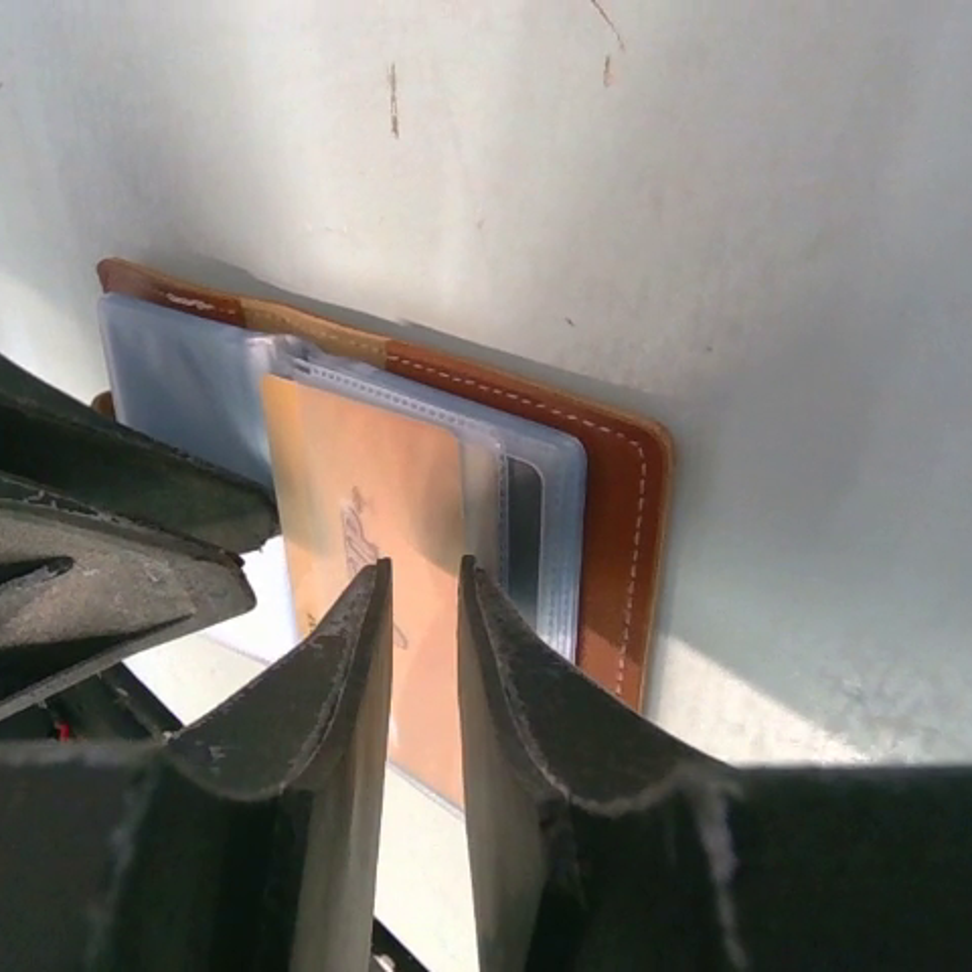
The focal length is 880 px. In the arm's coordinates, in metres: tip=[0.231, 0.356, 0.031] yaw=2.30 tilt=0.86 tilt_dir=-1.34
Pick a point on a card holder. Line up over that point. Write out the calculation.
Card holder: at (624, 440)
Spot straight below the gripper: (499, 540)
Offset right in the picture ≈ 0.026 m
Offset up in the picture ≈ 0.030 m
Picture right, in the arm's axes = (cos(yaw), sin(yaw)) = (cos(2.30), sin(2.30)) = (-0.666, 0.746)
Picture up, in the arm's axes = (-sin(yaw), cos(yaw)) = (-0.746, -0.666)
Move = offset right × picture right + offset up × picture up = 0.026 × (-0.666, 0.746) + 0.030 × (-0.746, -0.666) = (-0.040, -0.001) m
Goal = tip + move = (0.231, 0.356) + (-0.040, -0.001) = (0.191, 0.355) m
Distance to move = √((-0.040)² + (-0.001)²) = 0.040 m
Lined up to begin with (within 0.02 m)? 0.040 ≥ 0.02, so no
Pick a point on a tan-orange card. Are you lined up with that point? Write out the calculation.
Tan-orange card: at (363, 460)
Spot straight below the gripper: (499, 540)
Offset right in the picture ≈ -0.026 m
Offset up in the picture ≈ 0.010 m
Picture right, in the arm's axes = (cos(yaw), sin(yaw)) = (cos(2.30), sin(2.30)) = (-0.666, 0.746)
Picture up, in the arm's axes = (-sin(yaw), cos(yaw)) = (-0.746, -0.666)
Move = offset right × picture right + offset up × picture up = -0.026 × (-0.666, 0.746) + 0.010 × (-0.746, -0.666) = (0.010, -0.026) m
Goal = tip + move = (0.231, 0.356) + (0.010, -0.026) = (0.241, 0.330) m
Distance to move = √(0.010² + (-0.026)²) = 0.028 m
Lined up (within 0.02 m)? 0.028 ≥ 0.02, so no
